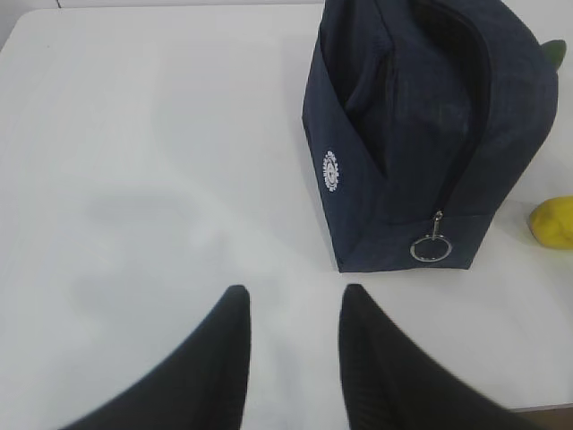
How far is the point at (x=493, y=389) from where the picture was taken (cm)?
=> 32.0
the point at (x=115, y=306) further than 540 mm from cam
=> No.
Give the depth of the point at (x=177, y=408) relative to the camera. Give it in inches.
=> 2.6
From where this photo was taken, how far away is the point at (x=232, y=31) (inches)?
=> 23.3
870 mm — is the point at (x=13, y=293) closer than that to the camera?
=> Yes.
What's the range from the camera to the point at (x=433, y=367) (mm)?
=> 80
